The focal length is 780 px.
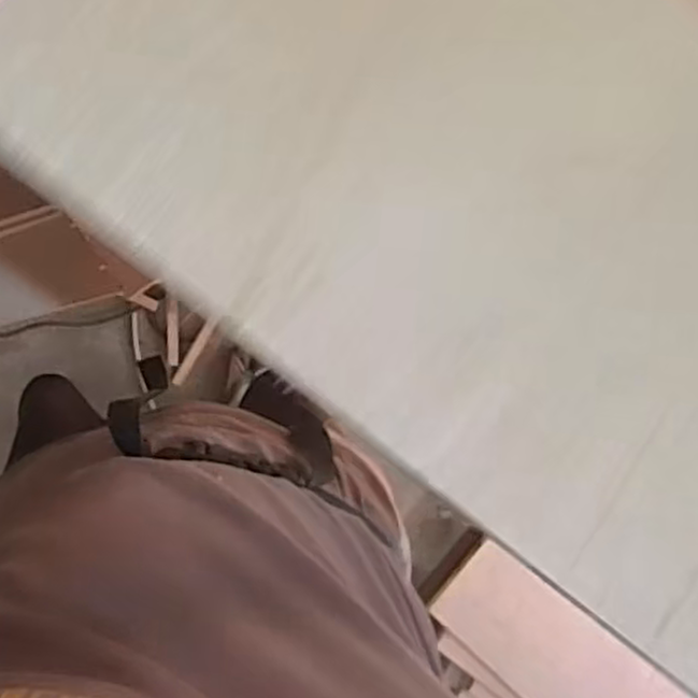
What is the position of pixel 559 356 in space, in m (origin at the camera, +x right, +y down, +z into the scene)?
(0.093, 0.001, 0.375)

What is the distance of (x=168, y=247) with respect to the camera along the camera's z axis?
0.909 ft

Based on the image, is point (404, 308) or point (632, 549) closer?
point (404, 308)

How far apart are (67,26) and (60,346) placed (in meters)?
1.36

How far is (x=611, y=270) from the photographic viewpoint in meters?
0.38

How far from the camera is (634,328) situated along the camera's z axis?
0.40 m

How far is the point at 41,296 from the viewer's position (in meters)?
0.56

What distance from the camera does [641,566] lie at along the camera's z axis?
400mm

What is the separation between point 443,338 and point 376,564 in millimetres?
183

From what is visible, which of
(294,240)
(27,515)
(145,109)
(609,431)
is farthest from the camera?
(27,515)

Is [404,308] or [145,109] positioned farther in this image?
[404,308]

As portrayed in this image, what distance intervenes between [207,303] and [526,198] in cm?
15.7

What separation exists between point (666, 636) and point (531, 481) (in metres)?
0.11

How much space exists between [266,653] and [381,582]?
15.7cm

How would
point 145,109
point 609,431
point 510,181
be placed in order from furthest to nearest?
point 609,431 → point 510,181 → point 145,109

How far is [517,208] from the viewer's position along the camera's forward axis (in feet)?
1.16

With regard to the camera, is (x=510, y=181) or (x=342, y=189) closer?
(x=342, y=189)

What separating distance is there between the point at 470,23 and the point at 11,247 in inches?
14.85

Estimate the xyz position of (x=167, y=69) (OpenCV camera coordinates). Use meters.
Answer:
(-0.068, -0.103, 0.272)

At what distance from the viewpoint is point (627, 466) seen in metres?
0.40

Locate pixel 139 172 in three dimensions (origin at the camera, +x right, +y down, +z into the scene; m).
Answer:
(-0.077, -0.065, 0.271)

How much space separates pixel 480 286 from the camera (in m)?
0.35

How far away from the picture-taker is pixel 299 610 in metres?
0.35
